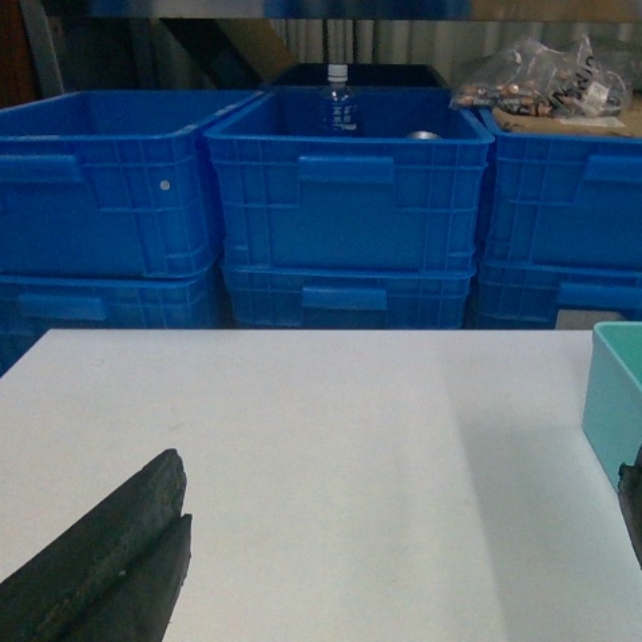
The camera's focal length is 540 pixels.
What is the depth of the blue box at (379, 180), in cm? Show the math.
Real size ≈ 29.0 cm
Edge pixels: (219, 179), (479, 181)
Apparent size = √((479 − 219)² + (181 − 179)²) = 260 px
Distance from the camera = focal length × real size ÷ apparent size = 540 × 29.0 ÷ 260 = 60.2 cm
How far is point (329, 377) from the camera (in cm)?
55.4
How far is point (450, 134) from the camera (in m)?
0.809
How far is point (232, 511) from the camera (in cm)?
40.4
